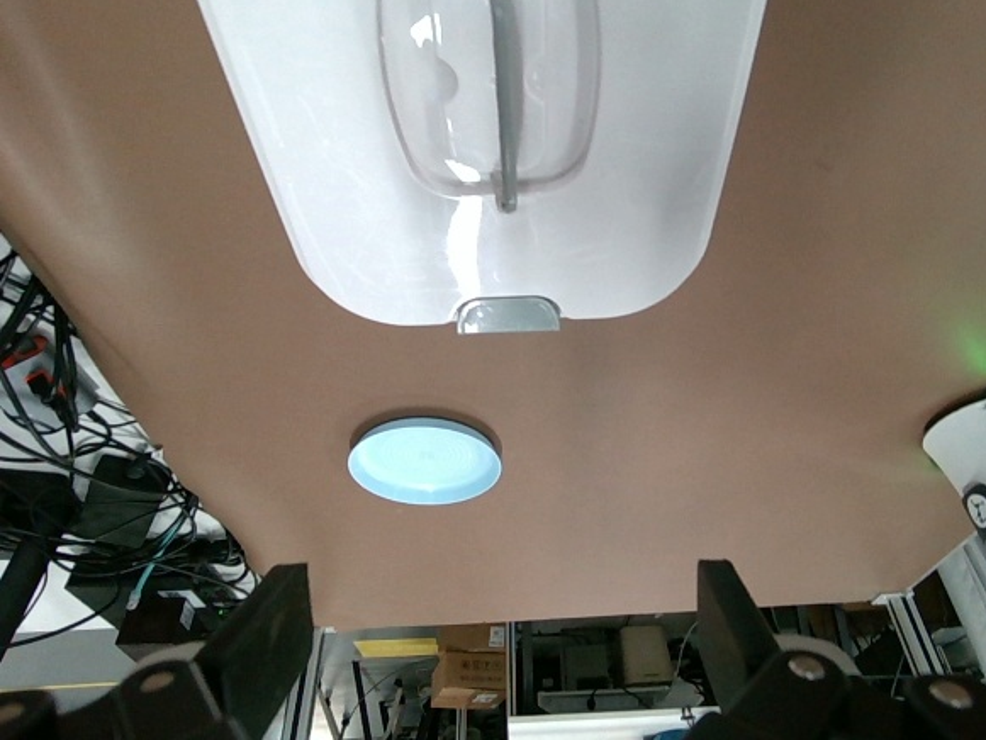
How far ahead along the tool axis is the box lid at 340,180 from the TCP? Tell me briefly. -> Around 19 cm forward.
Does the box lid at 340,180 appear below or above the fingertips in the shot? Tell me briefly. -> The box lid at 340,180 appears above the fingertips in the shot.
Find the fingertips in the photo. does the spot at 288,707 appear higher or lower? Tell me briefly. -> In the photo, the spot at 288,707 appears lower than the fingertips.
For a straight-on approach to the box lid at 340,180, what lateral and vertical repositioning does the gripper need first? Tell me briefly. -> 9 cm to the left and 12 cm up, then it's aligned.
